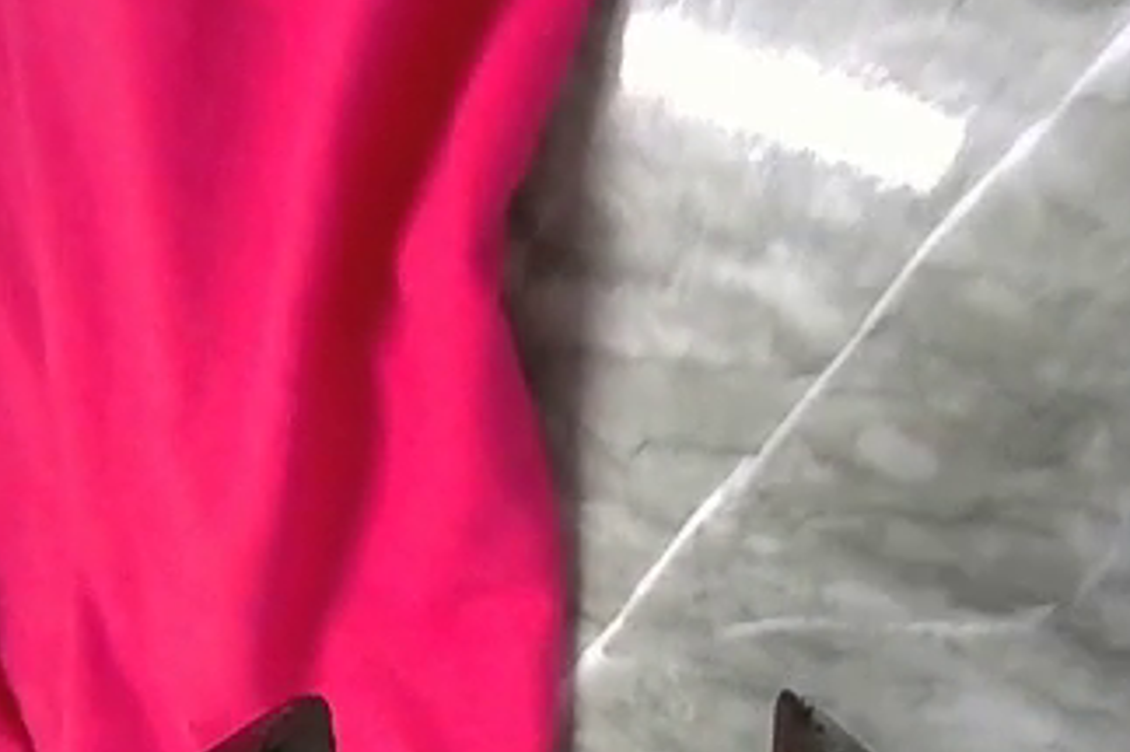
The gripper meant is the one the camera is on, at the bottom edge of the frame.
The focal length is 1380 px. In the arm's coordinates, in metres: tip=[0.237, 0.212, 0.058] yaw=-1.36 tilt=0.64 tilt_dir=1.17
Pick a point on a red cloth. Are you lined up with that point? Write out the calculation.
Red cloth: pixel (82, 85)
Spot straight below the gripper: (736, 549)
Error right in the image ≈ -0.090 m
Error up in the image ≈ 0.054 m
Image right, in the arm's axes = (cos(yaw), sin(yaw)) = (cos(-1.36), sin(-1.36)) = (0.209, -0.978)
Image up, in the arm's axes = (-sin(yaw), cos(yaw)) = (0.978, 0.209)
Move = error right × image right + error up × image up = -0.090 × (0.209, -0.978) + 0.054 × (0.978, 0.209) = (0.034, 0.099) m
New position = tip + move = (0.237, 0.212) + (0.034, 0.099) = (0.271, 0.311) m
Length of the move = √(0.034² + 0.099²) = 0.105 m
Lined up (within 0.02 m)? 0.105 ≥ 0.02, so no
